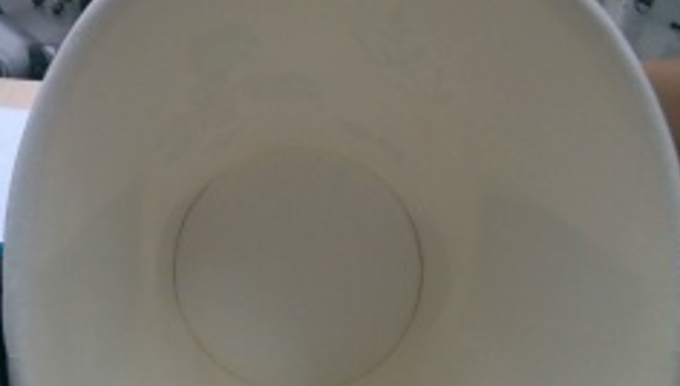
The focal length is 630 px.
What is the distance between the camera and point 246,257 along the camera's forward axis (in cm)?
11.5

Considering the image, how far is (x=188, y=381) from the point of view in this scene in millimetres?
98

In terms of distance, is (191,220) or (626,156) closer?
(626,156)

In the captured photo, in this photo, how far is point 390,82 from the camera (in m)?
0.095

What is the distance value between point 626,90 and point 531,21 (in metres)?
0.014

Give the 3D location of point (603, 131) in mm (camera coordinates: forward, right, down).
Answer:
(81, 31, -7)

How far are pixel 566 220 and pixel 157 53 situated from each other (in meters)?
0.058

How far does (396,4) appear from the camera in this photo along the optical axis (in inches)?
3.33

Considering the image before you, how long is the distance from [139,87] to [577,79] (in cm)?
5.5

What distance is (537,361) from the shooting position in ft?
0.290

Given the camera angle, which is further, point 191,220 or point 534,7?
point 191,220

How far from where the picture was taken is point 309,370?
0.117 metres

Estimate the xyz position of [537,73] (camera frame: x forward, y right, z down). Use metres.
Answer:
(0.084, 0.025, -0.015)

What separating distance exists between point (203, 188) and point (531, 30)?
2.45 inches

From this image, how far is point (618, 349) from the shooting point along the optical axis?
0.263 ft

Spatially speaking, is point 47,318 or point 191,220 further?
point 191,220

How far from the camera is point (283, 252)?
11.6cm

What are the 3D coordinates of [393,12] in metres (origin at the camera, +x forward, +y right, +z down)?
(0.086, 0.007, -0.024)

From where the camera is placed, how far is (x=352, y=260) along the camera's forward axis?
11.8cm

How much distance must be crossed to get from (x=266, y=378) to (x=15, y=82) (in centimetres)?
53.7

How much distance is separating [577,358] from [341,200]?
50 mm
